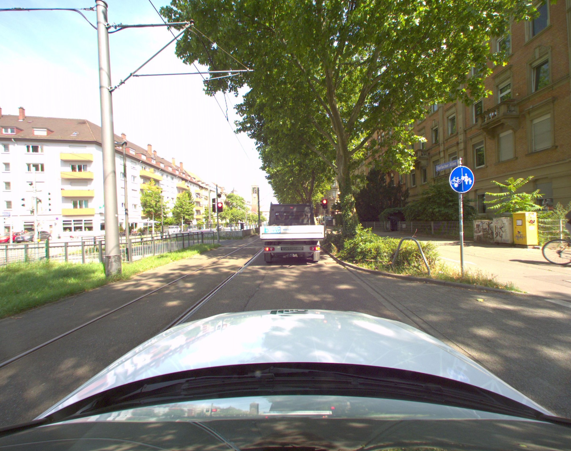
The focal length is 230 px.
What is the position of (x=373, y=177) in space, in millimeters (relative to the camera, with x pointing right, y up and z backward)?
(10782, 5831, -28139)

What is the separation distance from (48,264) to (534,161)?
82.3 feet

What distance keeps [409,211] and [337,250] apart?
10948mm

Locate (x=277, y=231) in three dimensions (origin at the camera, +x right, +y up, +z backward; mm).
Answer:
(-275, -193, -7679)

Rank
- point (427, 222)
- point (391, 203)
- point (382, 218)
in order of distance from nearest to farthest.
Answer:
point (427, 222) < point (382, 218) < point (391, 203)

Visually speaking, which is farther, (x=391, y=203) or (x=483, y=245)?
(x=391, y=203)

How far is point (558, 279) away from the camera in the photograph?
16.4ft

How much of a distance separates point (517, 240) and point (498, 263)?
11.4ft

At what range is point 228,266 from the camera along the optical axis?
803cm

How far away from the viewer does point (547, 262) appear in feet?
21.2

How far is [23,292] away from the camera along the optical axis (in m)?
5.26

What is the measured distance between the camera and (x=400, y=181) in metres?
31.5

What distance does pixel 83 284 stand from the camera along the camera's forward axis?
5.60 meters

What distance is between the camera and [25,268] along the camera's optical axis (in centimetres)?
767

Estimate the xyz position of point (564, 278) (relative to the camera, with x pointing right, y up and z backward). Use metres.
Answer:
(6.05, -1.14, -5.03)

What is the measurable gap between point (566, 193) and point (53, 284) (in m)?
22.5

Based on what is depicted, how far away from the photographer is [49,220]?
36419 millimetres

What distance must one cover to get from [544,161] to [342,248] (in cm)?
1421

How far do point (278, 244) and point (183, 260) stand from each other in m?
4.12

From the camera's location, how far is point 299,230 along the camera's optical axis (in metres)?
7.62

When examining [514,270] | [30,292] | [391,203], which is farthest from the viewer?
[391,203]

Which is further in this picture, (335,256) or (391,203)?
(391,203)

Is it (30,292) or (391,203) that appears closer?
(30,292)
